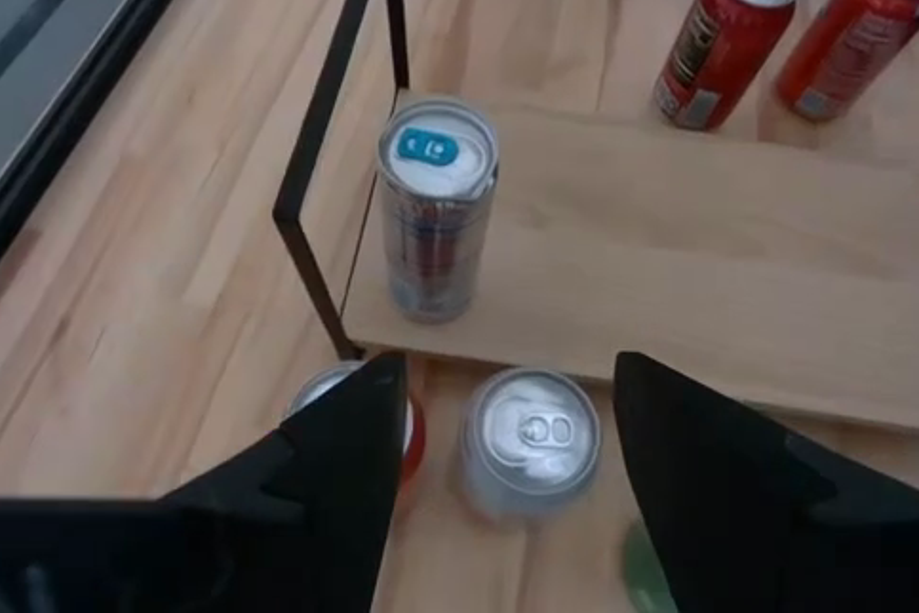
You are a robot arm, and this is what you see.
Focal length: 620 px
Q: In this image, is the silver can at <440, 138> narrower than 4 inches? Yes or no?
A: yes
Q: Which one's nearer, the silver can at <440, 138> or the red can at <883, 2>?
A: The closer one is the silver can.
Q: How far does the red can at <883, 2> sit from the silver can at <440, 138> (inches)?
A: 14.3 inches or so.
